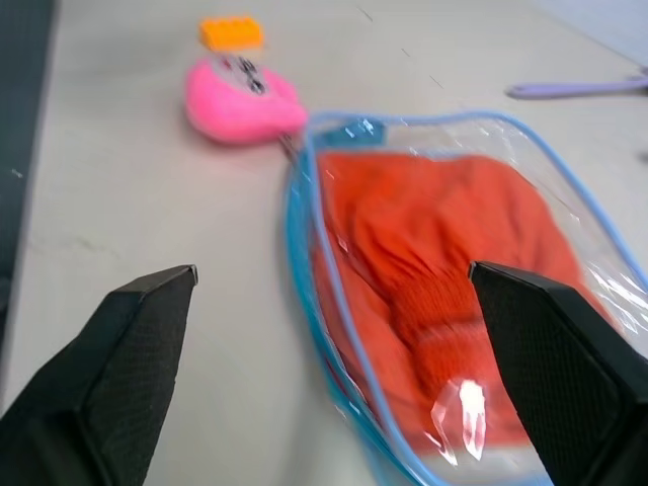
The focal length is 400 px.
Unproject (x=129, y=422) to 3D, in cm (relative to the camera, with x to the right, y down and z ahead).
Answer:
(-3.1, 3.0, 6.5)

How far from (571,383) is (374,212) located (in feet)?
0.616

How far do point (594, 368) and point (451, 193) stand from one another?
0.222 meters

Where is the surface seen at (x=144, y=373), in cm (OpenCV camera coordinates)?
(-3.1, 2.3, 7.1)

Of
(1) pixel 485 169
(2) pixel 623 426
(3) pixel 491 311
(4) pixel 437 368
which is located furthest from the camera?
(1) pixel 485 169

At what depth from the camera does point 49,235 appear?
0.794ft

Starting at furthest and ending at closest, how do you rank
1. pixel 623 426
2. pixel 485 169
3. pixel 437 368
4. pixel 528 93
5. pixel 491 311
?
pixel 528 93 > pixel 485 169 > pixel 437 368 > pixel 491 311 > pixel 623 426

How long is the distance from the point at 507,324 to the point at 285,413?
14.2 centimetres

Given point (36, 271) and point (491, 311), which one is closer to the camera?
point (491, 311)

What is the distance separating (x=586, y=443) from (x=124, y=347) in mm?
75

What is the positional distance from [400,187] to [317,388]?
13.9 cm

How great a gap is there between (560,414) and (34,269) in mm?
259

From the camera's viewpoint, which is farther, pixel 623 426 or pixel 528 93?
pixel 528 93

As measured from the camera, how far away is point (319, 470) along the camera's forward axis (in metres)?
0.181

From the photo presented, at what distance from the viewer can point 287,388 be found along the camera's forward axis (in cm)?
20.4

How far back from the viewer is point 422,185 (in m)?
0.272

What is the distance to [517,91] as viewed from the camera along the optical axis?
0.453 m

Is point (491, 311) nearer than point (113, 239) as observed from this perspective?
Yes

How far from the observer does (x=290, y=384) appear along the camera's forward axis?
0.206 meters

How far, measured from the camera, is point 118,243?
244 mm

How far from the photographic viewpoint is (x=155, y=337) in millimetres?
76

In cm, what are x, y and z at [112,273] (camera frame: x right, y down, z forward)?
(-11.9, 1.8, 22.9)

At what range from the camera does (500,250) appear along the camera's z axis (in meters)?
0.245
